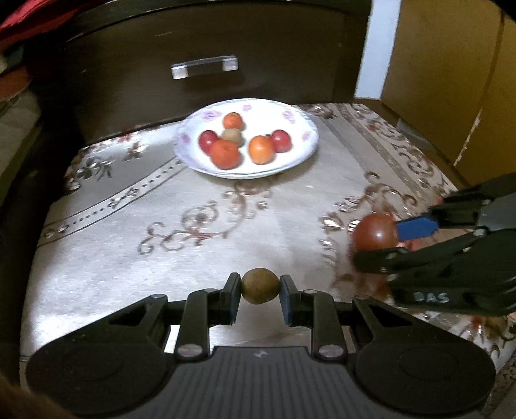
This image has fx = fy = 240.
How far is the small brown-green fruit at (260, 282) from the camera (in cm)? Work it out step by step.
Actual span ≈ 2.2 cm
Endpoints: (260, 267), (260, 304)
Apparent span = 304 - 267 = 37 px
Distance = focal length · actual span / apparent span = 240 · 2.2 / 37 = 14.3 cm
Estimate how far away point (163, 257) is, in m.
0.209
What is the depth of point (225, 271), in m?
0.203
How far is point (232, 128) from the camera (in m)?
0.285
